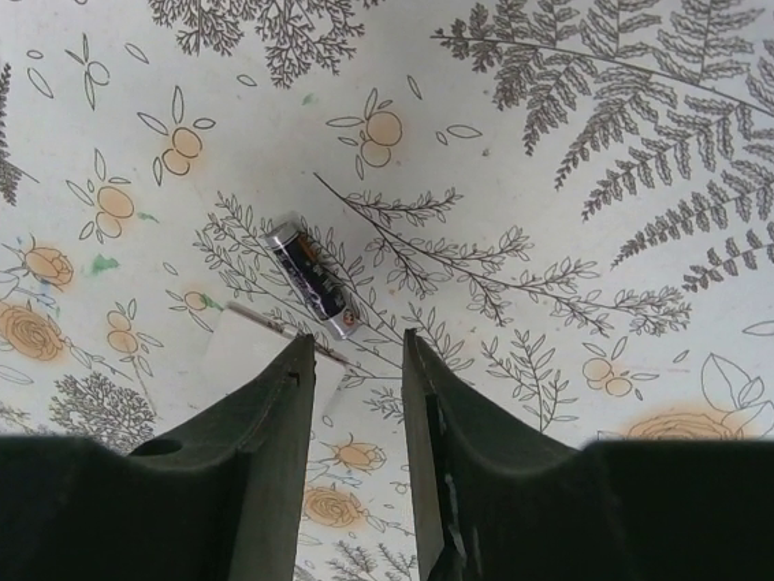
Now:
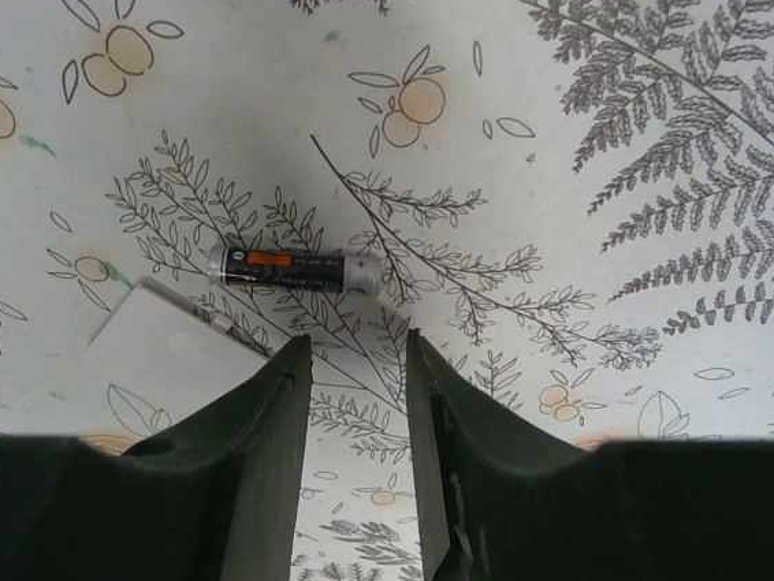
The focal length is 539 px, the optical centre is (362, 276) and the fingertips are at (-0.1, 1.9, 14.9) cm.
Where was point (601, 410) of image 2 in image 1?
[654, 381]
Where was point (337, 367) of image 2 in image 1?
[388, 360]
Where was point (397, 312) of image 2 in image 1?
[422, 304]
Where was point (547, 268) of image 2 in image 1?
[539, 244]
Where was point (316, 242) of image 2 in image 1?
[341, 254]
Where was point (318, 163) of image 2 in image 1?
[324, 192]
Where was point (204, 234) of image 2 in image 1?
[261, 262]
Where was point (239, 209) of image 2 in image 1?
[280, 238]
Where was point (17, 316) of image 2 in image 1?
[157, 344]
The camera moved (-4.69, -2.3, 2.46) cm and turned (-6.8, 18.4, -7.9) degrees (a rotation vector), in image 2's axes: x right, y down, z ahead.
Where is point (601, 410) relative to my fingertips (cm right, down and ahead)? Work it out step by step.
Match in image 1: (654, 381)
Lens distortion: small
With the camera's turn undone = (654, 381) rotated by (6.8, -18.4, 7.9) degrees = (444, 331)
Parallax in x = 444 - 601 = -157 px
Pixels from centre = 444 - 362 = 82 px
Depth = (focal length * move right - pixels from centre * move ahead) / parallax = (539 * (-4.69) - 82 * 2.46) / (-157) = (-2527.91 - 201.72) / (-157) = -2729.63 / (-157) = 17.4 cm
Right of the camera = (x - centre x) * depth / focal length = (601 - 362) * 17.4 / 539 = 7.7 cm
Down from the camera = (y - centre y) * depth / focal length = (410 - 276) * 17.4 / 539 = 4.3 cm
From the fingertips = (right, down, depth) - fingertips = (7.7, 4.3, 17.4) - (-0.1, 1.9, 14.9) = (7.8, 2.4, 2.5) cm
Between the fingers? no
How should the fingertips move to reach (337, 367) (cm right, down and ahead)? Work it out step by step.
Match in image 1: (388, 360)
Lens distortion: small
With the camera's turn undone = (388, 360) rotated by (6.8, -18.4, 7.9) degrees = (204, 288)
Parallax in x = 204 - 337 = -133 px
Pixels from centre = 204 - 362 = -158 px
Depth = (focal length * move right - pixels from centre * move ahead) / parallax = (539 * (-4.69) - (-158) * 2.46) / (-133) = (-2527.91 - (-388.68)) / (-133) = -2139.23 / (-133) = 16.1 cm
Right of the camera = (x - centre x) * depth / focal length = (337 - 362) * 16.1 / 539 = -0.7 cm
Down from the camera = (y - centre y) * depth / focal length = (367 - 276) * 16.1 / 539 = 2.7 cm
From the fingertips = (right, down, depth) - fingertips = (-0.7, 2.7, 16.1) - (-0.1, 1.9, 14.9) = (-0.6, 0.8, 1.2) cm
Between the fingers? maybe
